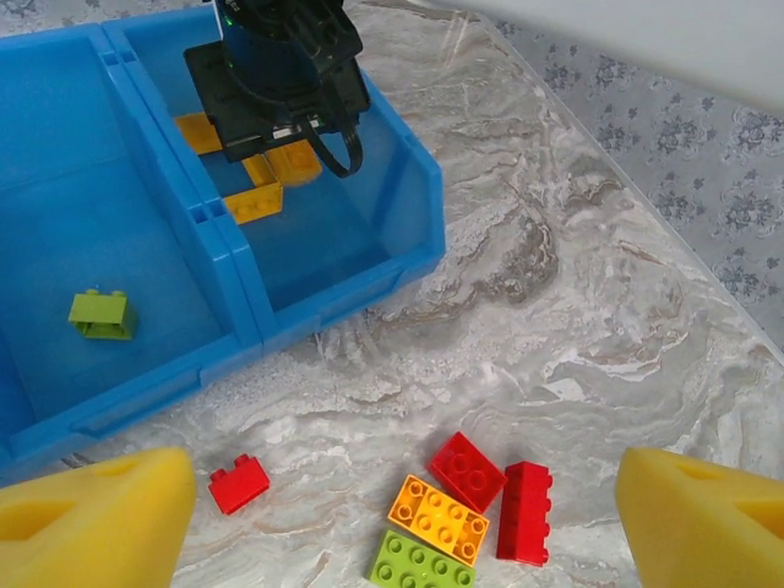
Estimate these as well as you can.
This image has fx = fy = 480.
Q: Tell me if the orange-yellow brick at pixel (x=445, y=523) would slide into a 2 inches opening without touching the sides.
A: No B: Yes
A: B
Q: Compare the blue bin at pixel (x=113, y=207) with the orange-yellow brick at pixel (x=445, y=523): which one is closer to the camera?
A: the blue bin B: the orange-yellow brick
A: B
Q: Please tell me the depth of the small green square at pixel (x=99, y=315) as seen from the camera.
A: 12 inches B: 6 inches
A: A
